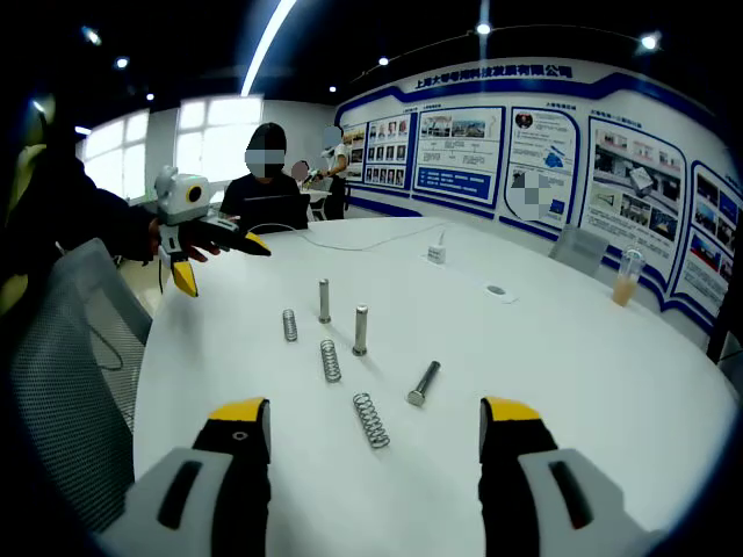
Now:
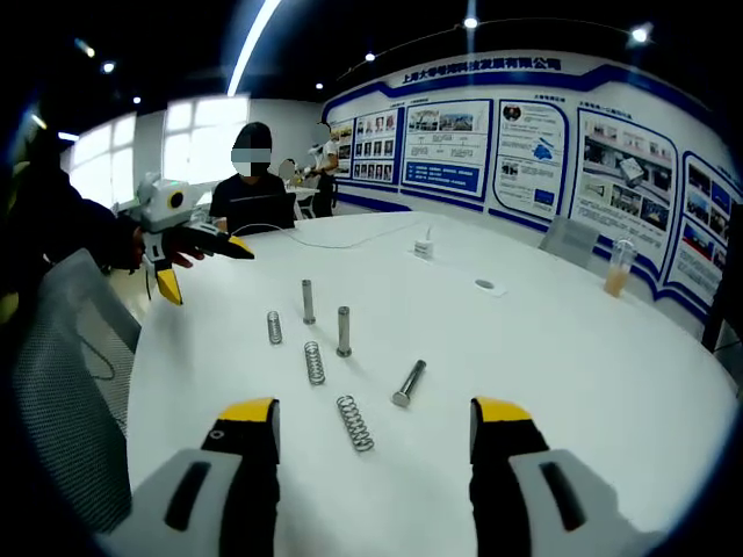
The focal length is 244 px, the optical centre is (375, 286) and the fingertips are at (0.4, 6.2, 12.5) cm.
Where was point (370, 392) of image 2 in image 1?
[385, 391]
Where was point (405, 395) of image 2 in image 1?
[421, 394]
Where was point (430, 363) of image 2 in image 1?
[444, 364]
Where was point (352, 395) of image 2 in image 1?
[368, 392]
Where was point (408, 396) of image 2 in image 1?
[423, 395]
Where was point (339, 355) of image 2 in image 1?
[355, 354]
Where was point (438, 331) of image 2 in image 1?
[450, 333]
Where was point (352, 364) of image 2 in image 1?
[367, 363]
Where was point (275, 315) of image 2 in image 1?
[291, 312]
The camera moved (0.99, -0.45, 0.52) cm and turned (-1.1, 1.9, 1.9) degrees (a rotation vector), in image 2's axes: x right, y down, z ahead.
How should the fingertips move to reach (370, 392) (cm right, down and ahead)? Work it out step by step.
Same point in image 1: (385, 391)
Lens distortion: too large to triangulate
Depth ~ 21.8 cm
Right of the camera ~ -0.5 cm
Down from the camera ~ 10.2 cm
From the fingertips = (right, down, depth) - fingertips = (-0.5, 10.2, 21.8) - (0.4, 6.2, 12.5) = (-0.9, 4.0, 9.3) cm
If I closed now, would that point be between the fingertips? no
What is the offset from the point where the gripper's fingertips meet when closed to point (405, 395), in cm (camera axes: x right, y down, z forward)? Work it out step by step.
Same point in image 1: (421, 394)
Lens distortion: too large to triangulate
Depth ~ 19.8 cm
Right of the camera ~ 2.6 cm
Down from the camera ~ 9.5 cm
From the fingertips = (right, down, depth) - fingertips = (2.6, 9.5, 19.8) - (0.4, 6.2, 12.5) = (2.2, 3.3, 7.3) cm
If I closed now, would that point be between the fingertips? no
